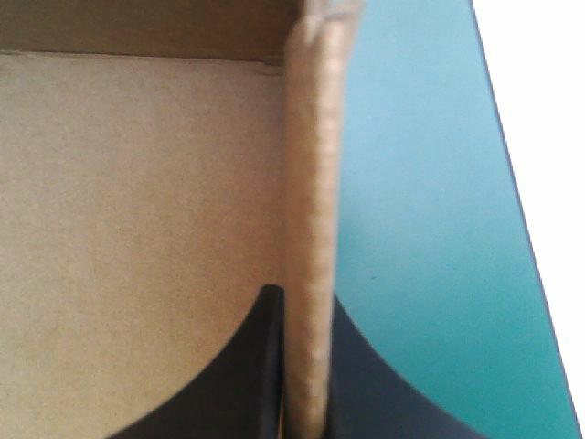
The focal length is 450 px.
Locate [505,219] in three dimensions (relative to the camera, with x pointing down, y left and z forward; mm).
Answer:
(10, -106, 226)

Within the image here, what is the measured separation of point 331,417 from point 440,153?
0.581ft

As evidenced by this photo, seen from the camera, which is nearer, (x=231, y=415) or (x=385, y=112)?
(x=231, y=415)

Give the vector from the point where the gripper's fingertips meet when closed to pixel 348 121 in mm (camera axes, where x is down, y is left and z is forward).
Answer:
(-69, -26, 92)

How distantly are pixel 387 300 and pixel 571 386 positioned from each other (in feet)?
0.361

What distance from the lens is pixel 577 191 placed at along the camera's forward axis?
22.9cm

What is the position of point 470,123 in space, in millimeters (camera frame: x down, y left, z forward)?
(-37, -87, 221)

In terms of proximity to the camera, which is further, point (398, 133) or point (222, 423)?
point (398, 133)

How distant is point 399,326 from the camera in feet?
0.737

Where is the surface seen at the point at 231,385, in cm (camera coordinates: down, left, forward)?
(3.0, 1.0, 7.3)

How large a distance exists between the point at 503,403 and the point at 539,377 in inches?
0.91

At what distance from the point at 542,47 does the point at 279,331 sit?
8.09 inches

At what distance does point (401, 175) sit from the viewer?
0.219m

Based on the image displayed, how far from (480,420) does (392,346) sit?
0.200 ft

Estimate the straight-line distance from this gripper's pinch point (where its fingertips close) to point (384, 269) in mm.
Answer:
109

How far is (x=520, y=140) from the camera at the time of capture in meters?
0.225

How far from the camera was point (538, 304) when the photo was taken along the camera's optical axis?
230 mm

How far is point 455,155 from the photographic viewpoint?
221mm

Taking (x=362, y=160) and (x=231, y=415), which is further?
(x=362, y=160)

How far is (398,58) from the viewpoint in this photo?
0.703ft

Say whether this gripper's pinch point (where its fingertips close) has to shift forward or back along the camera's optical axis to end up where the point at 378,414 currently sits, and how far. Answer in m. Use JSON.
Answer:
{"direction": "back", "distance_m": 0.057}

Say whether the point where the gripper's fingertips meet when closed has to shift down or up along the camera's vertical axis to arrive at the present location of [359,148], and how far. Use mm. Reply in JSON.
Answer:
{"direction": "up", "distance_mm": 56}

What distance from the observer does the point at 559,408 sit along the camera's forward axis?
0.235 metres

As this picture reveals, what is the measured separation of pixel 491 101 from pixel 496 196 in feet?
0.153

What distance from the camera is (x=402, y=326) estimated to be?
0.738ft
